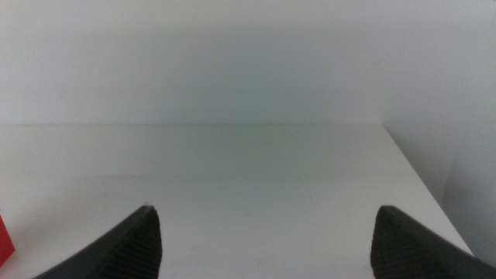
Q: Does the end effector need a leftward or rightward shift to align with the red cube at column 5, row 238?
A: Left
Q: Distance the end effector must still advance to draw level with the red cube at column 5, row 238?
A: Roughly 20.4 cm
